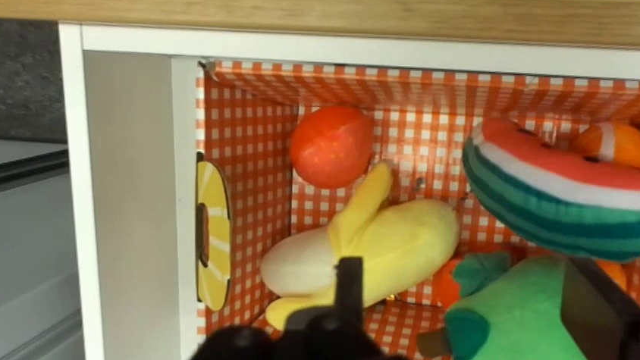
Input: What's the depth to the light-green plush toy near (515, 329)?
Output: 27.7 centimeters, roughly.
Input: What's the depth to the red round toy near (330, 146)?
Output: 32.7 centimeters, roughly.
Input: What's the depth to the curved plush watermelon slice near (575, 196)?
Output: 26.4 centimeters, roughly.
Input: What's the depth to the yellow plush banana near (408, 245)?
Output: 33.2 centimeters, roughly.
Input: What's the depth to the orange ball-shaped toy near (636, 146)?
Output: 30.4 centimeters, roughly.
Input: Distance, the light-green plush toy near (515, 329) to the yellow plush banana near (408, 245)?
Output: 8.3 centimeters or so.
